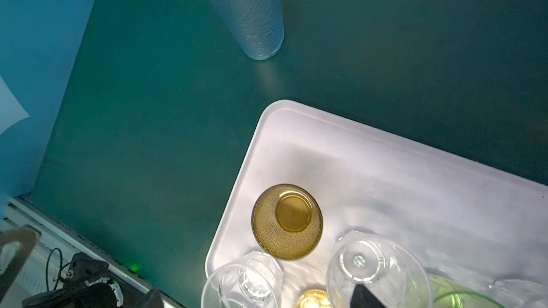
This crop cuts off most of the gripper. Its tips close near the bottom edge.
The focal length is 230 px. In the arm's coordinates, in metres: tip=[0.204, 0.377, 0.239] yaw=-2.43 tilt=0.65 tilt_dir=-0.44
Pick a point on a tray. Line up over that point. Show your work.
Tray: at (485, 225)
Going straight down, the gripper lands at: (292, 238)
Error right in the image ≈ 0.202 m
Error up in the image ≈ 0.008 m
Image right, in the arm's axes = (cos(yaw), sin(yaw)) = (cos(-2.43), sin(-2.43)) = (-0.757, -0.653)
Image up, in the arm's axes = (-sin(yaw), cos(yaw)) = (0.653, -0.757)
Move = error right * image right + error up * image up = 0.202 * (-0.757, -0.653) + 0.008 * (0.653, -0.757) = (-0.148, -0.138) m
Goal = tip + move = (0.204, 0.377) + (-0.148, -0.138) = (0.056, 0.239) m
Distance to move = sqrt((-0.148)^2 + (-0.138)^2) = 0.202 m
Lined up before moving (within 0.02 m)? 0.202 >= 0.02, so no
